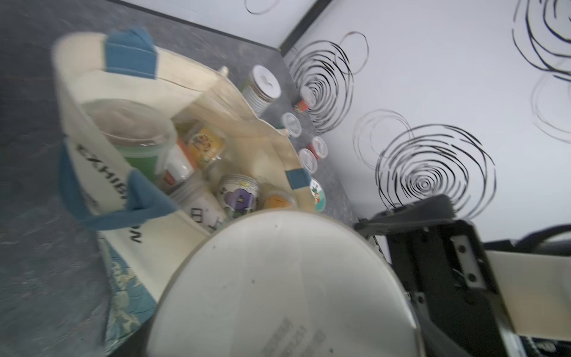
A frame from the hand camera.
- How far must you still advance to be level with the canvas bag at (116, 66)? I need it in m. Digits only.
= 0.150
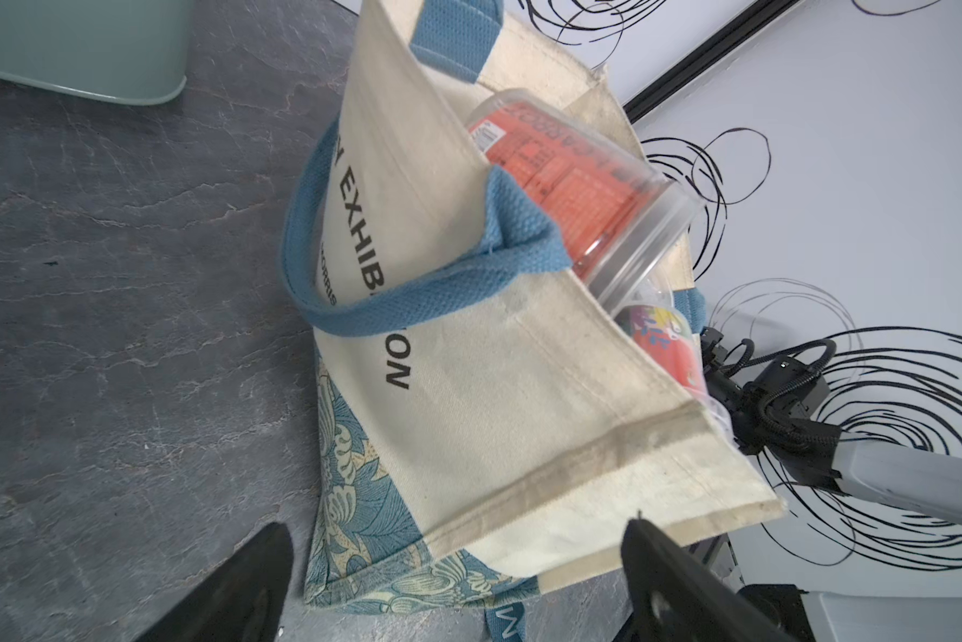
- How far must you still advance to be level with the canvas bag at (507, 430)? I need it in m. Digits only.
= 0.058
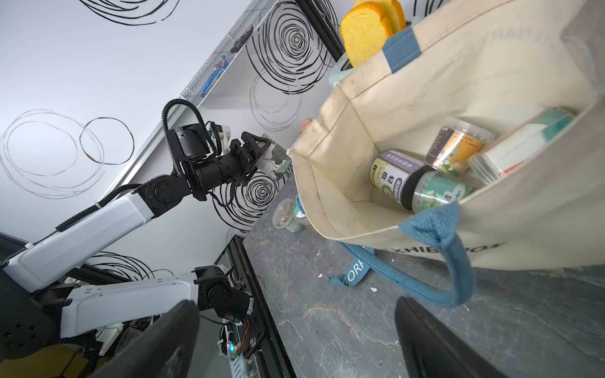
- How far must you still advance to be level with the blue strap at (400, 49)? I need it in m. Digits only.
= 0.253
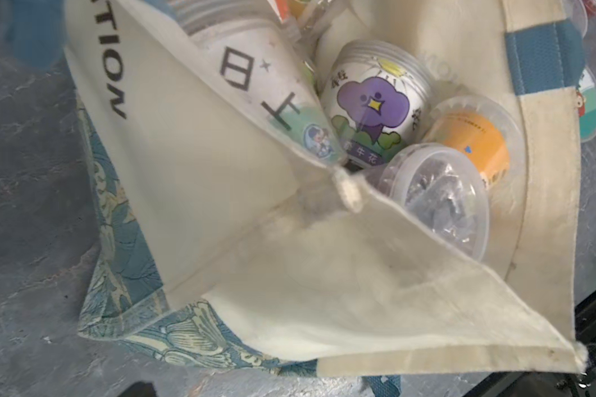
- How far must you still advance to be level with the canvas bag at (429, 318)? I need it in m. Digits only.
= 0.040
